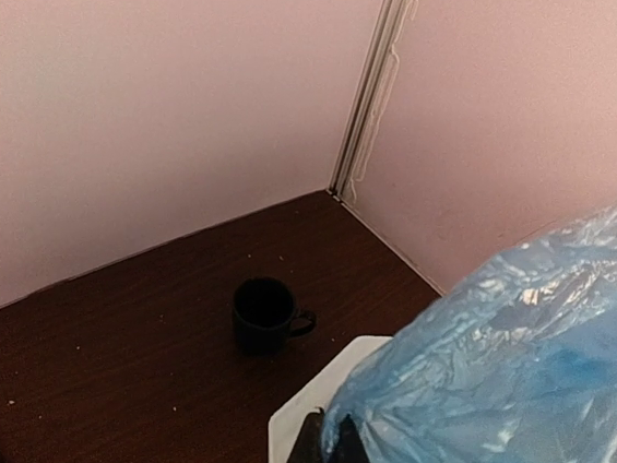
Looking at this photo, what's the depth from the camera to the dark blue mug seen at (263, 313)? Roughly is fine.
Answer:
I'd estimate 0.55 m.
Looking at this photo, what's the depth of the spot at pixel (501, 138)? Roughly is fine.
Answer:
I'd estimate 0.55 m.
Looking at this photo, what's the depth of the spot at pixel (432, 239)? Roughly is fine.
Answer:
I'd estimate 0.74 m.
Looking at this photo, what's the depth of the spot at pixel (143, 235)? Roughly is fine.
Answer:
I'd estimate 0.61 m.
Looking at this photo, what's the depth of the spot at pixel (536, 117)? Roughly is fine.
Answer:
I'd estimate 0.49 m.
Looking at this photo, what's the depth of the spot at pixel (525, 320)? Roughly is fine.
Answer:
I'd estimate 0.19 m.
